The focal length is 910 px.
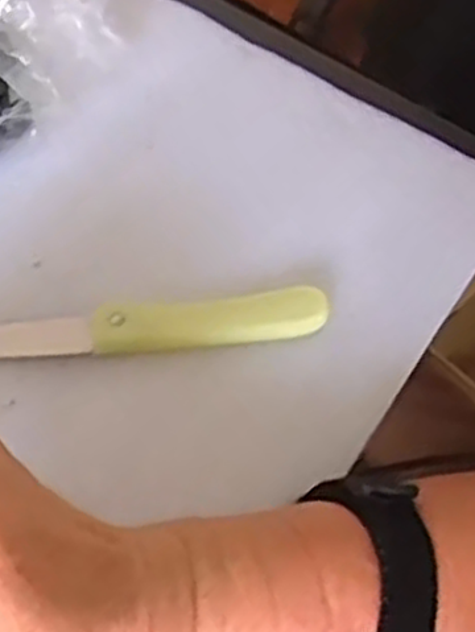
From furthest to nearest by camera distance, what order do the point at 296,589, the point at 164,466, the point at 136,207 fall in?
the point at 136,207 > the point at 164,466 > the point at 296,589

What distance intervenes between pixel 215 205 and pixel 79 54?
11.3cm

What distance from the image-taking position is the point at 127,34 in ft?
1.534

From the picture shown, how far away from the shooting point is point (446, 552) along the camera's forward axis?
311 mm

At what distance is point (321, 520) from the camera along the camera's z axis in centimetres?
31.2

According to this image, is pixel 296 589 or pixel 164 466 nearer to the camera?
pixel 296 589

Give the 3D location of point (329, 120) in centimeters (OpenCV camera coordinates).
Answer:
(4.8, -10.1, 46.4)

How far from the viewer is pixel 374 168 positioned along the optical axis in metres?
0.445

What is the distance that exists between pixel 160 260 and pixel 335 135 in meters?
0.122

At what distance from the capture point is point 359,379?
1.255 feet

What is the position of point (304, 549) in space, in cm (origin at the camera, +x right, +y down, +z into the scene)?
(2.0, 7.0, 29.8)

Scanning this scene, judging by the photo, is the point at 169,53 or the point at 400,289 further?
the point at 169,53

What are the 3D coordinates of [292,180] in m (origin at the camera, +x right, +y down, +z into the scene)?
(0.026, -0.065, 0.434)

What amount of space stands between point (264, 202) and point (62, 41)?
0.132 meters

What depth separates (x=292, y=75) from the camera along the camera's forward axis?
479mm

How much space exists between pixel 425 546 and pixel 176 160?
20.9 cm

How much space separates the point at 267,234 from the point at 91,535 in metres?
0.181

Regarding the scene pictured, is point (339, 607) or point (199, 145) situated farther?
point (199, 145)

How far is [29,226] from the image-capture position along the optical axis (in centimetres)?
40.8

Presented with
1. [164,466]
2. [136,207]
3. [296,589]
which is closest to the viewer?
[296,589]

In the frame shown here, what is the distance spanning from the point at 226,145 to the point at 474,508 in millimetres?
203

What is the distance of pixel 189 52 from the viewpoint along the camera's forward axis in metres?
0.475

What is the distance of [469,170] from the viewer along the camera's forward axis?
454 mm
